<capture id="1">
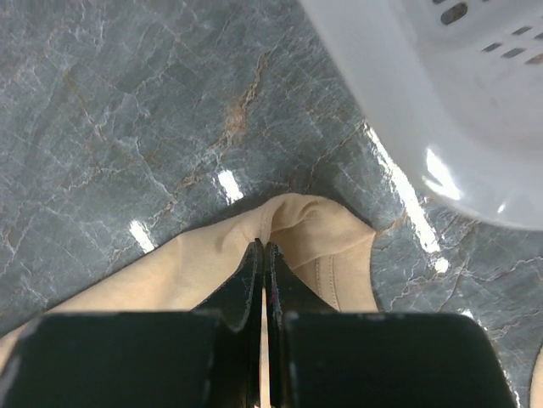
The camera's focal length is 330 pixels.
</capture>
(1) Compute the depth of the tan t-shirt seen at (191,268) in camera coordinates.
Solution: 8.2 inches.
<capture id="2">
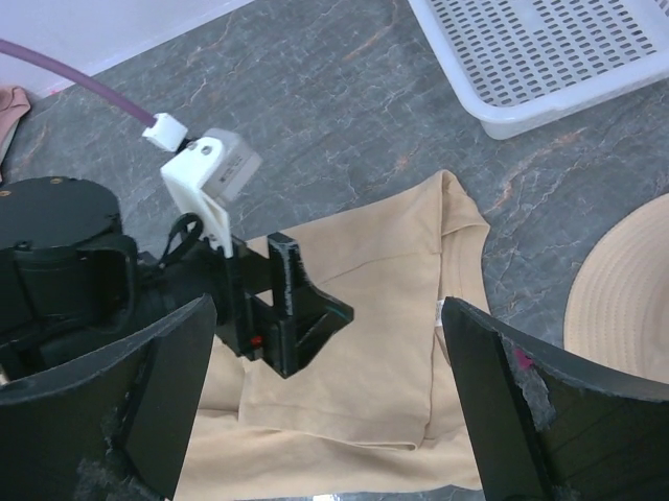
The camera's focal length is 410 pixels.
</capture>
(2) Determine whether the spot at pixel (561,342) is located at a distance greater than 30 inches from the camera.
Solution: No.
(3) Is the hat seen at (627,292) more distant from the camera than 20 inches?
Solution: No.
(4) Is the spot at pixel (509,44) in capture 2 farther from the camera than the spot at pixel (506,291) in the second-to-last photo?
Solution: Yes.
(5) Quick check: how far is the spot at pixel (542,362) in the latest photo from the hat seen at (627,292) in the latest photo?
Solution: 12.7 inches.
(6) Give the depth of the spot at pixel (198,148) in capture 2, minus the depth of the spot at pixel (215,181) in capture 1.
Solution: 2.0 inches.
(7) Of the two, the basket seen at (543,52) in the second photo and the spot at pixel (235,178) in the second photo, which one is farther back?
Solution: The basket seen at (543,52) in the second photo.
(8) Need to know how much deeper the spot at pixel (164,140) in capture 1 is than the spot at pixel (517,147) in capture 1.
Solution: 4.7 inches.
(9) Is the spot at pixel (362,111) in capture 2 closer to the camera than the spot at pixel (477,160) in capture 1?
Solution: No.
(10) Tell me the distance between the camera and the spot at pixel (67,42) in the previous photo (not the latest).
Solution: 7.1 inches.
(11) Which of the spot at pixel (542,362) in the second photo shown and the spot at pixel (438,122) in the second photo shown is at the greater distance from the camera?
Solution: The spot at pixel (438,122) in the second photo shown.
